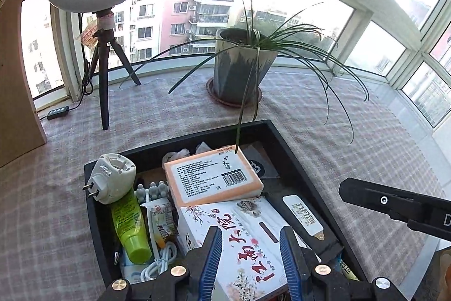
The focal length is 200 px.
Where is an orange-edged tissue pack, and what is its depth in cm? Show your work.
Pixel: (212, 179)
Edge pixels: (170, 190), (252, 168)
Apparent size = sqrt((252 - 170)^2 + (190 - 168)^2) = 85 px
Physical size ≈ 10.9 cm
Distance from the camera = focal length * physical size / apparent size = 200 * 10.9 / 85 = 25.6 cm
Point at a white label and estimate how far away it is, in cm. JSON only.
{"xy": [303, 215], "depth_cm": 26.4}
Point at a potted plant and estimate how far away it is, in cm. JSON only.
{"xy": [242, 63], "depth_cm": 32.5}
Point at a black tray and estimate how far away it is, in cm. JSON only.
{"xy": [298, 165], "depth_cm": 31.9}
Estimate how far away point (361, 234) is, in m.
0.340
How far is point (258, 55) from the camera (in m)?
0.314
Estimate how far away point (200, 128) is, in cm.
36.3
